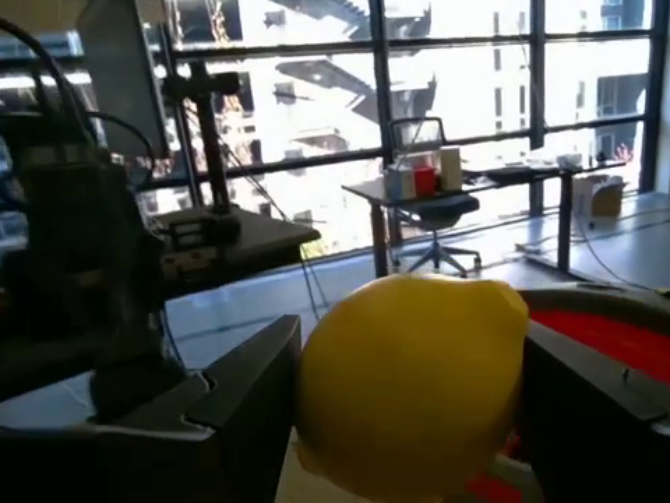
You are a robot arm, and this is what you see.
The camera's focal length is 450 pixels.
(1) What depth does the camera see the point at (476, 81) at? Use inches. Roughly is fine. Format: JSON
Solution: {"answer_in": 151}
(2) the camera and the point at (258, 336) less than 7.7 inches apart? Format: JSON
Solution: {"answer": true}
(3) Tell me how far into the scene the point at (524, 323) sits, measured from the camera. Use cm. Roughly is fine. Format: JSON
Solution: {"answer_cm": 9}
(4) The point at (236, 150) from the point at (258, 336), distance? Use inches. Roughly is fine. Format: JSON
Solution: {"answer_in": 139}
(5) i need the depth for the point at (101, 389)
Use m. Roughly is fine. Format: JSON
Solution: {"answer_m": 0.47}
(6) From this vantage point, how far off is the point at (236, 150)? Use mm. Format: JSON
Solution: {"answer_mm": 3463}
